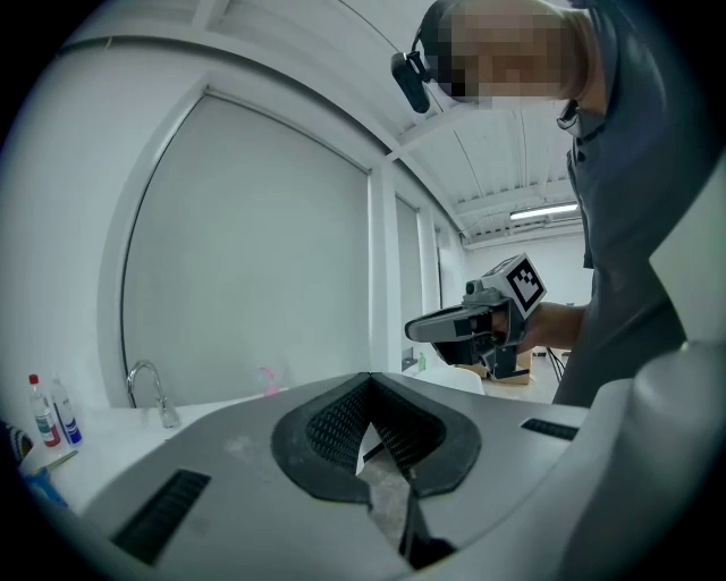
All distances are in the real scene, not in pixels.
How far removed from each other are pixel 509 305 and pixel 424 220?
2381 mm

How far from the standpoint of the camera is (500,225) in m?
3.009

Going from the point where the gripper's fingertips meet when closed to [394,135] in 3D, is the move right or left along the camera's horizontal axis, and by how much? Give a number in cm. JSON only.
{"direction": "right", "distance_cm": 26.2}

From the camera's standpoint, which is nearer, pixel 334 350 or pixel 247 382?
pixel 247 382

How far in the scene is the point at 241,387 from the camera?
0.703 m

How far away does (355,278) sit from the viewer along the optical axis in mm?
1353

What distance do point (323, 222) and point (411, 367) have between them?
188.2cm

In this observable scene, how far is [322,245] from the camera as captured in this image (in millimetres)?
1145

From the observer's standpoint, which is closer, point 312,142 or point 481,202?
point 312,142

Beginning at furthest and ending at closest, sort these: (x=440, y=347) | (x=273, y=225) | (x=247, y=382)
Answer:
(x=273, y=225), (x=247, y=382), (x=440, y=347)

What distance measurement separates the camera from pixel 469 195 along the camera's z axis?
7.489 feet

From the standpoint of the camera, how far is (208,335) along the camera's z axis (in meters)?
0.629

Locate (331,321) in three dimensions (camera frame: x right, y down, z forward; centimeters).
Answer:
(-23.6, 21.1, 116.0)

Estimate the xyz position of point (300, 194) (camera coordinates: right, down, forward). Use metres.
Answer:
(-0.445, -0.653, 1.027)

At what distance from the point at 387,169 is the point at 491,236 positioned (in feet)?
10.751

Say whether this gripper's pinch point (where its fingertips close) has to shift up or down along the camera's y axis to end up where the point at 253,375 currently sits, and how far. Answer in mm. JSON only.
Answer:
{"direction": "down", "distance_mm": 391}

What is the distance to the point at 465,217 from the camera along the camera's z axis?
2.822 m

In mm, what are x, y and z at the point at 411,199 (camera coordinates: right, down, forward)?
(592, -1208, 2051)

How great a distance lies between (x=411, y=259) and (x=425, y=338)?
6.443 feet

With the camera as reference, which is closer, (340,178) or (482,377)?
(340,178)

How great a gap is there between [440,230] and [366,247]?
2035 mm

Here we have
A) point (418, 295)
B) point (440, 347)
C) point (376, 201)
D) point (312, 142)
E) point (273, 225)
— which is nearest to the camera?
point (440, 347)

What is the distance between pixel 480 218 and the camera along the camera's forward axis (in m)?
2.816

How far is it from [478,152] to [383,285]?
6.377ft

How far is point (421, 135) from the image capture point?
3.990ft

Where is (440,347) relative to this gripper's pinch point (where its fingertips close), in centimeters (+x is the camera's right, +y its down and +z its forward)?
(9.7, 2.7, 11.5)

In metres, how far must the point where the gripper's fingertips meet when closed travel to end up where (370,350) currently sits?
1.378
